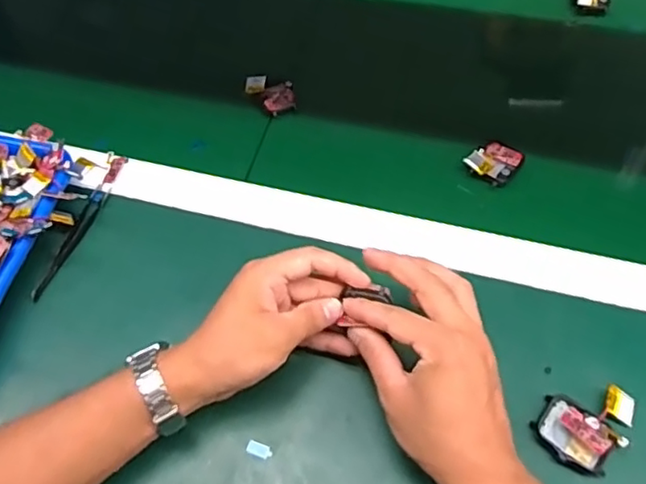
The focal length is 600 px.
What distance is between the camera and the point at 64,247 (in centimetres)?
49.9

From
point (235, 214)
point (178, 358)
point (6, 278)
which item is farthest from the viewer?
point (235, 214)

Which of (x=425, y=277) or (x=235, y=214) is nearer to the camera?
(x=425, y=277)

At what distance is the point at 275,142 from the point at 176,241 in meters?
0.14

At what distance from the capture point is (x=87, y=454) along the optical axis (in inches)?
14.80

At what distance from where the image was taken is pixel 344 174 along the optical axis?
54.9 cm

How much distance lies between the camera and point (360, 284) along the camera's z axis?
0.42m

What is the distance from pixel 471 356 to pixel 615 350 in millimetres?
149

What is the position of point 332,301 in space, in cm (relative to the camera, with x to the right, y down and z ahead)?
(0.5, 3.9, 42.7)

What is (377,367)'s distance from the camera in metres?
0.40

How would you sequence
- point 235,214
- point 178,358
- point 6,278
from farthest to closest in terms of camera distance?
1. point 235,214
2. point 6,278
3. point 178,358

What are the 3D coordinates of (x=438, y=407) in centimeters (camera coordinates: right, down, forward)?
(6.4, 9.1, 36.2)

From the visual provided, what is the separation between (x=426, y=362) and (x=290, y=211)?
21.5cm

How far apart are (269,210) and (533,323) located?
0.23m

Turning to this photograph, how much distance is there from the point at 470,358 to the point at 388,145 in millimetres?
236

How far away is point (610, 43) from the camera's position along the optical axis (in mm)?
1063

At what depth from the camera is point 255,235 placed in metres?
0.52

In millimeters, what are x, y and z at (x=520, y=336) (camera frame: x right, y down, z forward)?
(143, 66, 468)

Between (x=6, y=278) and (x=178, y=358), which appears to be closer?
(x=178, y=358)

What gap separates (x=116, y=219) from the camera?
0.52m

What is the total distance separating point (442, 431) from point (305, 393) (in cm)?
12.2

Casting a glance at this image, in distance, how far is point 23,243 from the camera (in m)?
0.47
